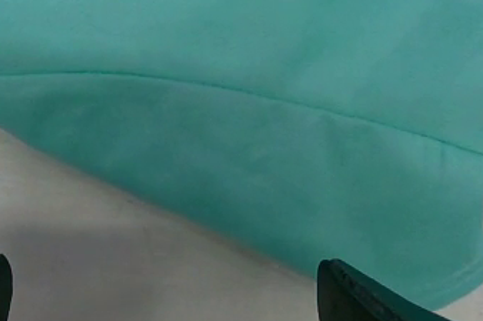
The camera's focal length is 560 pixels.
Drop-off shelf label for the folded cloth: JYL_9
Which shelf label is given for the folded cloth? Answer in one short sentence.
The shelf label for the folded cloth is JYL_9.
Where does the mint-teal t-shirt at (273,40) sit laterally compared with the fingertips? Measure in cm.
right: 3.2 cm
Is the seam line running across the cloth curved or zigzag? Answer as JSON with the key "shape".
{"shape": "curved"}
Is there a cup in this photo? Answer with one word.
No
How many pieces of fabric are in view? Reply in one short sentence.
There is one piece of fabric in view.
